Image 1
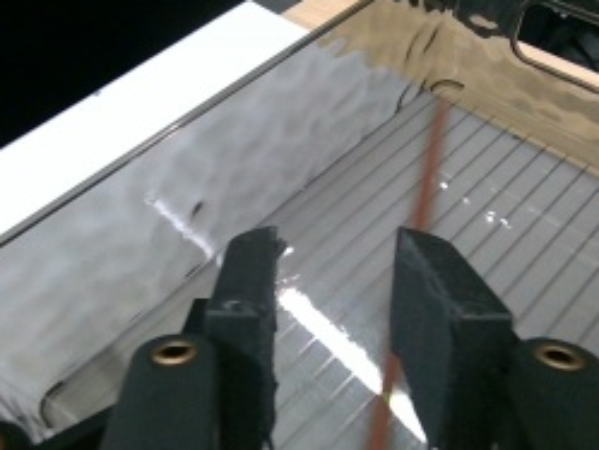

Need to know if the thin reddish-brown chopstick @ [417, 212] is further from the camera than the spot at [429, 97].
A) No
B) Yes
A)
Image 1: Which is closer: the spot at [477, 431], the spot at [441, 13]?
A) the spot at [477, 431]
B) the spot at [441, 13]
A)
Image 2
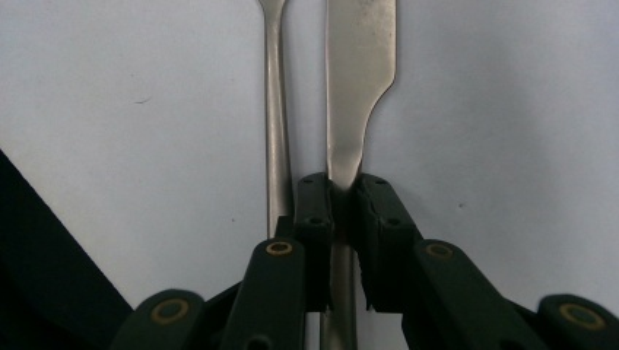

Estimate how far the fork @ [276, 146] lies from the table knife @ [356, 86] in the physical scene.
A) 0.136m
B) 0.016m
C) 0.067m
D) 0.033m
D)
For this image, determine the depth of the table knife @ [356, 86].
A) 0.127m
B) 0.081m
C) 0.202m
B)
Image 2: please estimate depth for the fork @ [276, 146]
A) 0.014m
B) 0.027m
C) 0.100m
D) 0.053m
C)
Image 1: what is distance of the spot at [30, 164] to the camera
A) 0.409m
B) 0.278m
B)
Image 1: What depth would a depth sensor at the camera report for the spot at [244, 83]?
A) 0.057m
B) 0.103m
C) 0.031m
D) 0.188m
D)
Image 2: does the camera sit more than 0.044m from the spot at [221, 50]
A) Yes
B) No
A)
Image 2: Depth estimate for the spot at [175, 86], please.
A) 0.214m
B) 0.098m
B)
